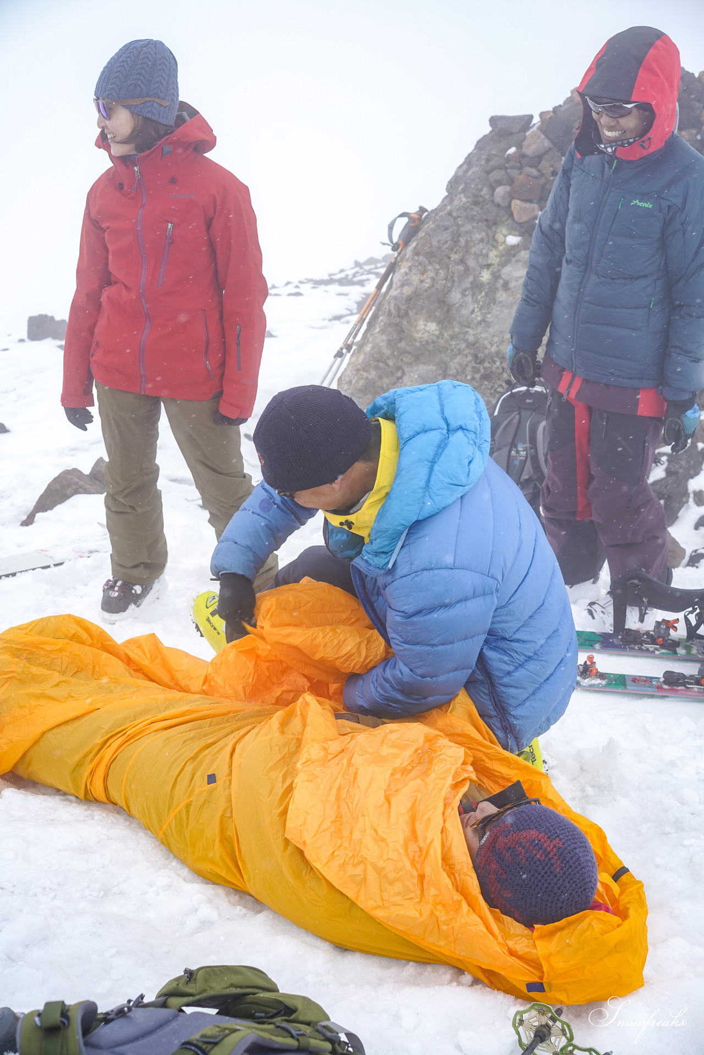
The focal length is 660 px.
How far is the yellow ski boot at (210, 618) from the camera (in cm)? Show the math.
Edge pixels: (202, 592), (216, 652)
Actual size ≈ 22.1 cm
Apparent size = √((216 − 202)² + (652 − 592)²) = 62 px
Depth = focal length × actual size / apparent size = 660 × 22.1 / 62 = 235.3 cm
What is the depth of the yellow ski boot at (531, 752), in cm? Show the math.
Edge pixels: (537, 738), (537, 769)
Actual size ≈ 10.0 cm
Apparent size = 769 − 738 = 31 px
Depth = focal length × actual size / apparent size = 660 × 10.0 / 31 = 212.9 cm
